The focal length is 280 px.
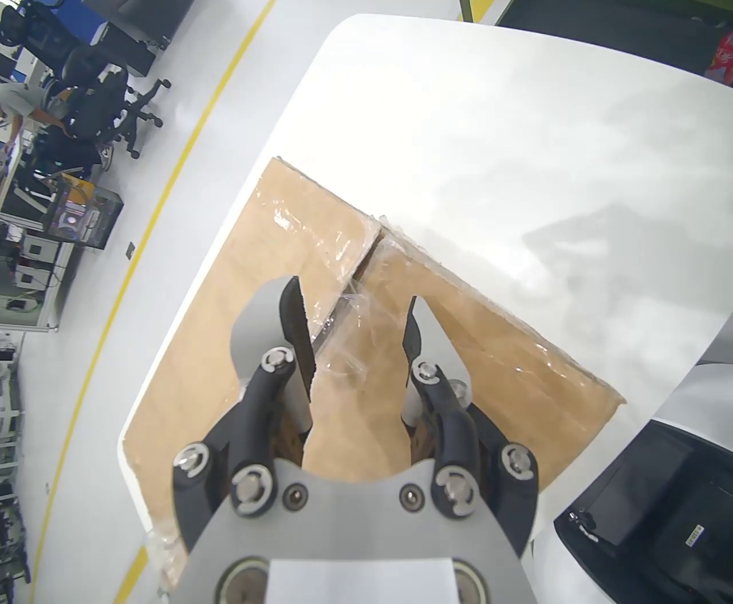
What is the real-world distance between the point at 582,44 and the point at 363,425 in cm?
42.0

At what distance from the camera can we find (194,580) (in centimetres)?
5.0

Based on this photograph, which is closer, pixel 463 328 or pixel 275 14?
pixel 463 328

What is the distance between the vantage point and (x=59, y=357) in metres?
2.456

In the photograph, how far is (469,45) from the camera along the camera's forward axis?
12.19 inches

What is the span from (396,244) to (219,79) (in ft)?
7.955

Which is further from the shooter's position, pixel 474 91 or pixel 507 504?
pixel 474 91

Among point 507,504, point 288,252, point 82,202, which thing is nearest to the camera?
point 507,504

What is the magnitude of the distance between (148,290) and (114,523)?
160.3 centimetres

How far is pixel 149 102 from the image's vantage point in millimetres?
2299

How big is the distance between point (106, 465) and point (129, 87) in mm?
3519

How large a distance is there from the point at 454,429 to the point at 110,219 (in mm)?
3079

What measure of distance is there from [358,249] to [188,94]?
271.1cm

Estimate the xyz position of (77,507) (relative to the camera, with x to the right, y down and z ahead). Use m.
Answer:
(-2.287, 1.652, 1.973)

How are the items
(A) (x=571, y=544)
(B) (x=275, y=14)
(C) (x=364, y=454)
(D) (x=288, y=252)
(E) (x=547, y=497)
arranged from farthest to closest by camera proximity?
(B) (x=275, y=14) > (A) (x=571, y=544) > (E) (x=547, y=497) > (D) (x=288, y=252) > (C) (x=364, y=454)

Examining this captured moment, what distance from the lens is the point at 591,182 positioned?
0.239 m

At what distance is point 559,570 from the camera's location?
413 millimetres

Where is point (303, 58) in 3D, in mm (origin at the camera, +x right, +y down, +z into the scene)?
(-292, -1331, 1408)

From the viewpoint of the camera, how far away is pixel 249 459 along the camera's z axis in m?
0.064

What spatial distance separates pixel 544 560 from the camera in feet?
1.410

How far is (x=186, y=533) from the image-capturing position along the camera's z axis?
59 millimetres

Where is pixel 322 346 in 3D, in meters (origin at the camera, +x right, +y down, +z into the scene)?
(-0.020, 0.025, 0.163)

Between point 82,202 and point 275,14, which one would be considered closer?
point 275,14
